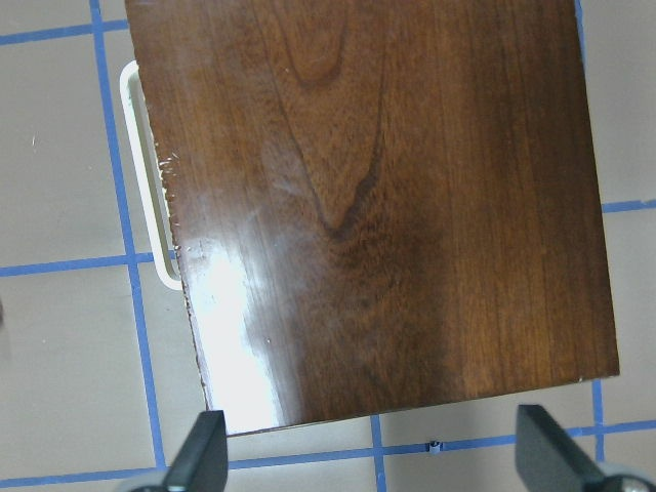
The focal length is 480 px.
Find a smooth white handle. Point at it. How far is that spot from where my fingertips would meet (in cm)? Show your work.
Where the fingertips would meet: at (367, 418), depth ~ 16.0 cm
Smooth white handle: at (130, 84), depth ~ 37.1 cm
Ahead = object depth - fingertip depth = 37.1 - 16.0 = 21.1 cm
Right of the fingertips ~ -16.9 cm
Down from the fingertips ~ -18.5 cm
Total distance = sqrt(ahead**2 + right**2 + down**2) = sqrt(21.1**2 + (-16.9)**2 + (-18.5)**2) = 32.8 cm
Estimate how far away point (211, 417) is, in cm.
13.8
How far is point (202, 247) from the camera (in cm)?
29.2
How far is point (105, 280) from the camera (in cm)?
51.4
